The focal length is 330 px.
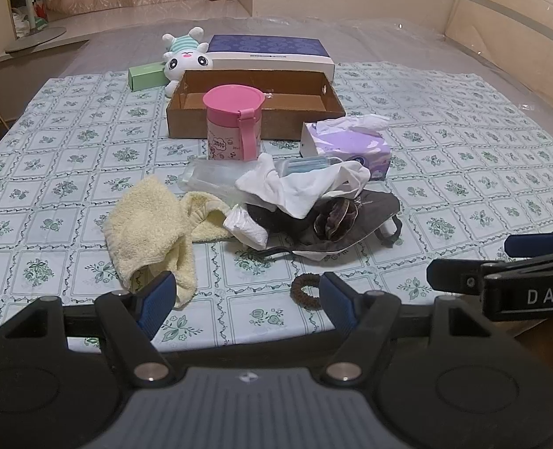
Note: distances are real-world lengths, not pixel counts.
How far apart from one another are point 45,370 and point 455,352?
91 millimetres

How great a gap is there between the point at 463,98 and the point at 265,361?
0.986 m

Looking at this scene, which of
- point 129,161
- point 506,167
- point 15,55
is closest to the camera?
point 129,161

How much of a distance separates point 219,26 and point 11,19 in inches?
53.79

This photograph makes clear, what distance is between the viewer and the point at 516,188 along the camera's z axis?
1.923 ft

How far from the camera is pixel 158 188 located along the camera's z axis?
41.4 cm

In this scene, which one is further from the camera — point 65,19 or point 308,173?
point 65,19

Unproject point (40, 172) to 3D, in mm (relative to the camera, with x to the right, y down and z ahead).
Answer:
(-443, -90, 498)

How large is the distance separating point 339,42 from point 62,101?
1012mm

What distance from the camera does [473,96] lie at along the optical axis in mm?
928

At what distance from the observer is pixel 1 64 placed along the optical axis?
1.153 metres

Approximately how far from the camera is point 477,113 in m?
0.822

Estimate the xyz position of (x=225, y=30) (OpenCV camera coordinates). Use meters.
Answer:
(-0.197, -0.788, 1.160)

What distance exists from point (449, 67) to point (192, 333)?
1.341 m

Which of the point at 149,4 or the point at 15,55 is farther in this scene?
the point at 149,4

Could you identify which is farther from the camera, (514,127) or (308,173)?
(514,127)

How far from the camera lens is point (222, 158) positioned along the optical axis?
19.77 inches

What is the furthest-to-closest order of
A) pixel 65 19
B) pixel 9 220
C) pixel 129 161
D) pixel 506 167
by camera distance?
pixel 65 19 > pixel 506 167 > pixel 129 161 > pixel 9 220

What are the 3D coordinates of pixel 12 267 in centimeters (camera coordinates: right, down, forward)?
(-37.5, 7.2, 35.9)

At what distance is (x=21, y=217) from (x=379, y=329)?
1.833 ft

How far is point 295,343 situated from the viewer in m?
0.362

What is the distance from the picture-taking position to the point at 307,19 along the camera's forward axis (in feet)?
4.571

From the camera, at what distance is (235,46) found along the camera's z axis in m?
0.852
